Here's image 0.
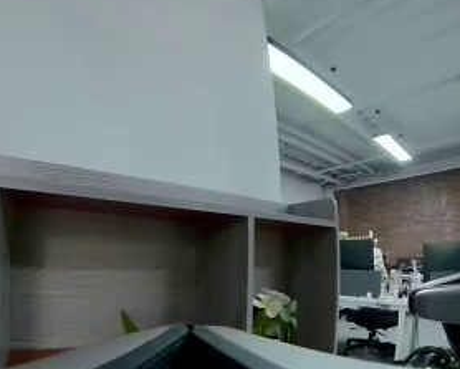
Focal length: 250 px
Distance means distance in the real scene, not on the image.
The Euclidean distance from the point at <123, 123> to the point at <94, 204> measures 192 millimeters.
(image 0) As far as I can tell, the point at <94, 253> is 319 millimeters from the camera.
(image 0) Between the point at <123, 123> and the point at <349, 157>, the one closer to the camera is the point at <123, 123>.
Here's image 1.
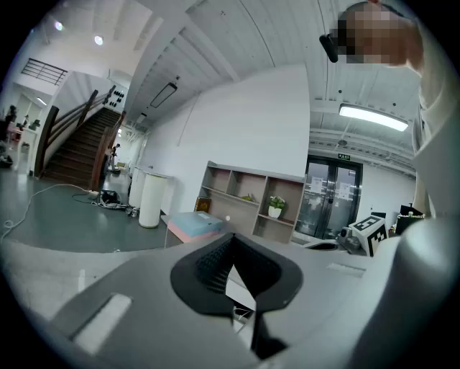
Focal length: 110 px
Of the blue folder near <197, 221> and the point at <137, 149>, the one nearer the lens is the blue folder near <197, 221>.
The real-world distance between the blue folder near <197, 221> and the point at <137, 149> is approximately 5309 millimeters.
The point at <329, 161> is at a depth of 2423 millimeters.
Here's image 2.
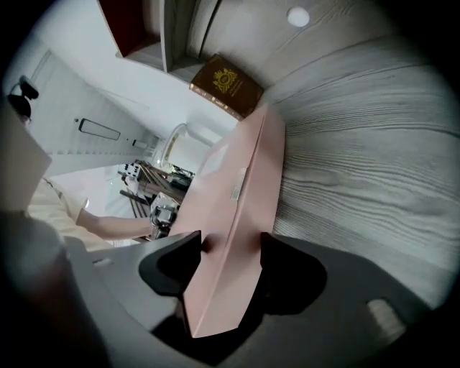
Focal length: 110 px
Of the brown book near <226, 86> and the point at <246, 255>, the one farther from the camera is the brown book near <226, 86>.
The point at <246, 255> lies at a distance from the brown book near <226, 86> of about 419 millimeters.
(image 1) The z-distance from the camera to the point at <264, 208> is 820 millimeters.
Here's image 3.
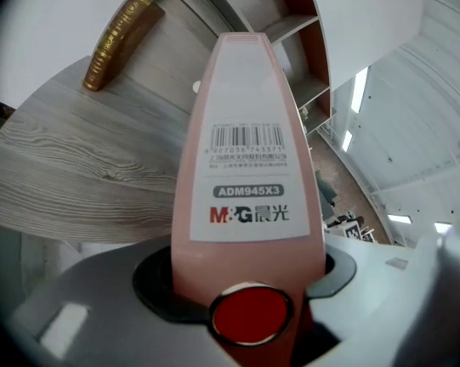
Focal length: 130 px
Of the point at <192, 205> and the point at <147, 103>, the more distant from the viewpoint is the point at <147, 103>.
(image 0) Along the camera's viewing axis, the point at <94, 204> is 259 millimeters out.
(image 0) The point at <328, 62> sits 2233 millimeters from the camera.
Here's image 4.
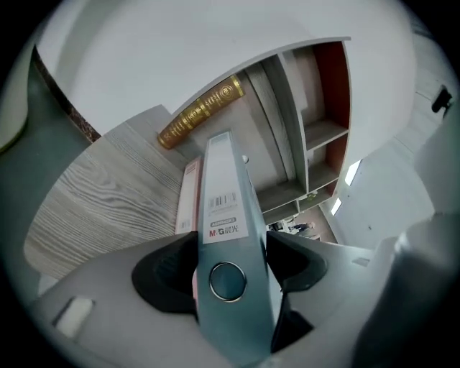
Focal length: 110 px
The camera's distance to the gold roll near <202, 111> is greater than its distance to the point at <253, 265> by 126 millimeters.
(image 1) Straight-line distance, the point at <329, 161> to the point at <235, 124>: 3007 millimeters.
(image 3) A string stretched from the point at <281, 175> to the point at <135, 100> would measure 416 millimeters.
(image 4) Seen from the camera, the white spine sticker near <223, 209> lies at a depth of 97 millimeters.
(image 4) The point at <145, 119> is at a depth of 203 millimeters.
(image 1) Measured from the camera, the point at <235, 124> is 1160 millimeters away.
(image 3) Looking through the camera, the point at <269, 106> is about 74 millimeters away.
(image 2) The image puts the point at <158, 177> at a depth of 3020 millimeters.
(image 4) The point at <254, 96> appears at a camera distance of 301 millimeters.
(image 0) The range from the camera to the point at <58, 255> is 286 millimeters.
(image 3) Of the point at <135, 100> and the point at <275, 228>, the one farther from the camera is the point at <135, 100>.
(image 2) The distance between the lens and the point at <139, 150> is 3374 millimeters.
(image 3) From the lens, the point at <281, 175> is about 62 millimeters away.
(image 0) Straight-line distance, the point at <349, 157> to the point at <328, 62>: 2556 millimeters.
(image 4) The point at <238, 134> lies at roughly 398 millimeters from the camera.
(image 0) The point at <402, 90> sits 2528 millimeters from the camera.
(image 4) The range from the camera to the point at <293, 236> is 69 millimeters.
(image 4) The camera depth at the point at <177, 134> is 216 millimeters.
